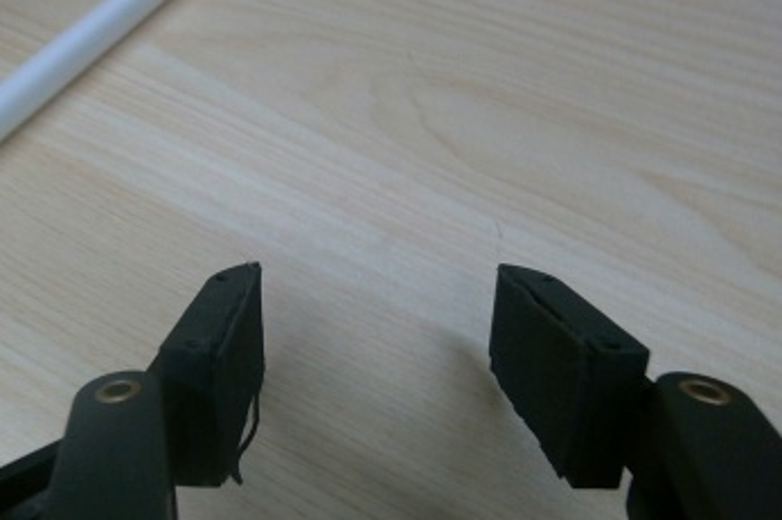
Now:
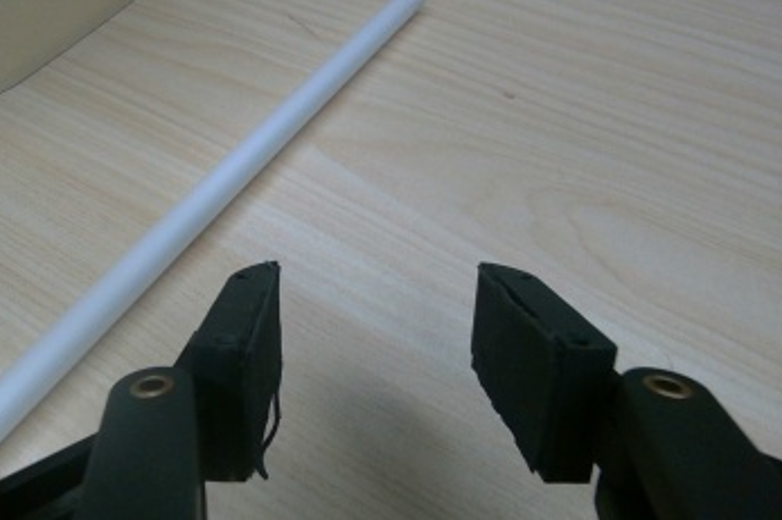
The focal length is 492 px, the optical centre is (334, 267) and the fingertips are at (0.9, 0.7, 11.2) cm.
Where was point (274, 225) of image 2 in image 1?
[99, 121]
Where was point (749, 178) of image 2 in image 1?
[603, 56]
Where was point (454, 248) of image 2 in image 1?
[288, 133]
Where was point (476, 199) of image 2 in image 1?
[317, 85]
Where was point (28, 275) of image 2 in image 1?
out of view
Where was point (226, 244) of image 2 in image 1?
[45, 140]
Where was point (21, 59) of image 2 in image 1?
out of view
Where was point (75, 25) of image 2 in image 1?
out of view
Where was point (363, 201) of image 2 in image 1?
[198, 93]
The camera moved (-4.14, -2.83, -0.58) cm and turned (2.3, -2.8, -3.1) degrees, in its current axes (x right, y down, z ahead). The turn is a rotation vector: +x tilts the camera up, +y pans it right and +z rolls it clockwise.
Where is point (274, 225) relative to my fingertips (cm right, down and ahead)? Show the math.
Match in image 1: (99, 121)
Lens distortion: small
With the camera's turn undone = (99, 121) rotated by (-2.3, 2.8, 3.1) degrees = (138, 134)
Disparity in x = 138 - 274 = -136 px
Pixels from centre = 138 - 334 = -196 px
Depth = (focal length × move right - pixels from centre × move ahead) / disparity = (492 × (-4.14) - (-196) × (-0.58)) / (-136) = (-2036.88 - 113.68) / (-136) = -2150.56 / (-136) = 15.8 cm
Right of the camera = (x - centre x) × depth / focal length = (274 - 334) × 15.8 / 492 = -1.9 cm
Down from the camera = (y - centre y) × depth / focal length = (225 - 267) × 15.8 / 492 = -1.3 cm
From the fingertips = (right, down, depth) - fingertips = (-1.9, -1.3, 15.8) - (0.9, 0.7, 11.2) = (-2.8, -2.0, 4.6) cm
Would the fingertips close on that exact spot? no
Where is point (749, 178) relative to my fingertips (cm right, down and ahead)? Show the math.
Match in image 1: (603, 56)
Lens distortion: small
With the camera's turn undone = (603, 56) rotated by (-2.3, 2.8, 3.1) degrees = (641, 89)
Disparity in x = 641 - 749 = -108 px
Pixels from centre = 641 - 334 = 307 px
Depth = (focal length × move right - pixels from centre × move ahead) / disparity = (492 × (-4.14) - 307 × (-0.58)) / (-108) = (-2036.88 - (-178.06)) / (-108) = -1858.82 / (-108) = 17.2 cm
Right of the camera ≈ 14.7 cm
Down from the camera ≈ -3.1 cm
From the fingertips = (right, down, depth) - fingertips = (14.7, -3.1, 17.2) - (0.9, 0.7, 11.2) = (13.8, -3.8, 6.0) cm
Would the fingertips close on that exact spot? no
